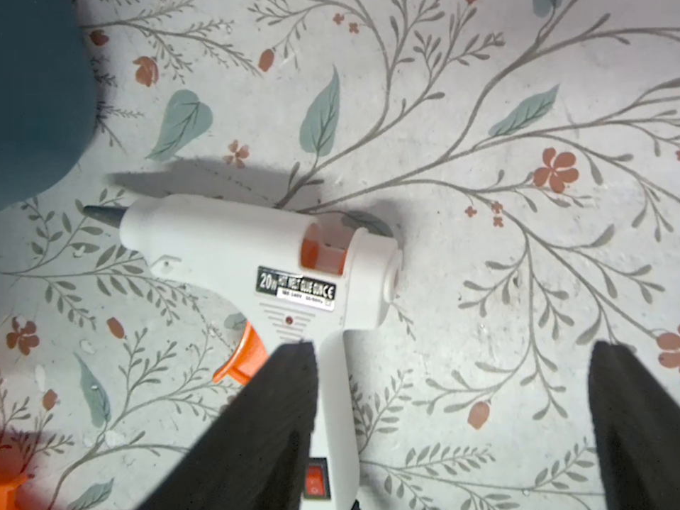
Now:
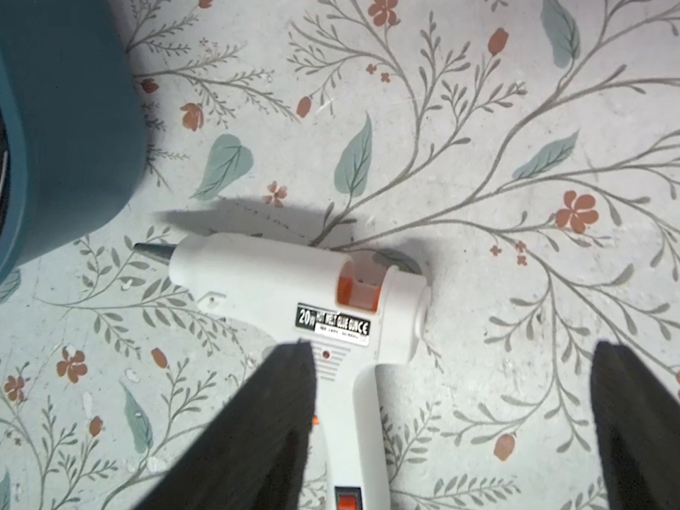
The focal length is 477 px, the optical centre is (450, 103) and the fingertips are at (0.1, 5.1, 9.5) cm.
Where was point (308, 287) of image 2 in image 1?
[270, 250]
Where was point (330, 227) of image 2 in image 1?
[296, 188]
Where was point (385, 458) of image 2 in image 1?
[354, 428]
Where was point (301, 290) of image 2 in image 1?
[263, 253]
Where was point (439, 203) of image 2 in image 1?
[412, 162]
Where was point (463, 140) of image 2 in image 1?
[437, 95]
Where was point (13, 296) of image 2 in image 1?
out of view
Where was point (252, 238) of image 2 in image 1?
[211, 200]
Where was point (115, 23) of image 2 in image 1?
out of view
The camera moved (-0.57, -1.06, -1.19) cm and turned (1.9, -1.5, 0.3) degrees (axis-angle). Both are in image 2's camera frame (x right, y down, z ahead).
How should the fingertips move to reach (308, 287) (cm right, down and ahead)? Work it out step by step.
In image 1: (270, 250)
Lens distortion: small
Corrected for the turn = (270, 250) rotated by (-1.9, 1.5, -0.3) degrees = (283, 267)
Shift in x = 283 − 308 = -25 px
Pixels from centre = 283 − 450 = -167 px
Depth = (focal length × move right − pixels from centre × move ahead) / shift = (477 × (-0.57) − (-167) × (-1.19)) / (-25) = (-271.89 − 198.73) / (-25) = -470.62 / (-25) = 18.8 cm
Right of the camera ≈ -5.6 cm
Down from the camera ≈ 6.8 cm
From the fingertips = (right, down, depth) − fingertips = (-5.6, 6.8, 18.8) − (0.1, 5.1, 9.5) = (-5.7, 1.7, 9.3) cm
Between the fingers? no
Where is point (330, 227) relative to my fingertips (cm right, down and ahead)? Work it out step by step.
In image 1: (296, 188)
Lens distortion: small, but non-square pixels can throw off triangulation
Depth by eye ≈ 20.2 cm
Right of the camera ≈ -5.1 cm
Down from the camera ≈ 4.9 cm
From the fingertips = (right, down, depth) − fingertips = (-5.1, 4.9, 20.2) − (0.1, 5.1, 9.5) = (-5.2, -0.2, 10.7) cm
Between the fingers? no
